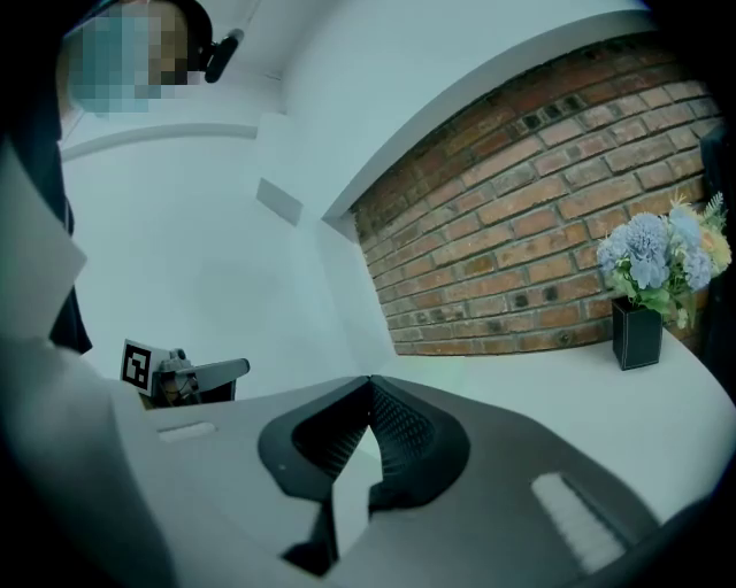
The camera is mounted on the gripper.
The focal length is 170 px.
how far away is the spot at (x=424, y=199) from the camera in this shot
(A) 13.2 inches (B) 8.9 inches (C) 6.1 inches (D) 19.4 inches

D

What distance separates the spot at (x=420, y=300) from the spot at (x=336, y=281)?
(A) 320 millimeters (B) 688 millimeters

A

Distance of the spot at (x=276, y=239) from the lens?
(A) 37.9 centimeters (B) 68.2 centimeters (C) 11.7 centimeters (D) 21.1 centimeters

B

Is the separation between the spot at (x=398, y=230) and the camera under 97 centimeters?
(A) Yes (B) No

A

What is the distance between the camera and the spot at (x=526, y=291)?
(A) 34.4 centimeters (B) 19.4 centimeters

A

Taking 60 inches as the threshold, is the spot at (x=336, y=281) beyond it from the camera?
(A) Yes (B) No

B

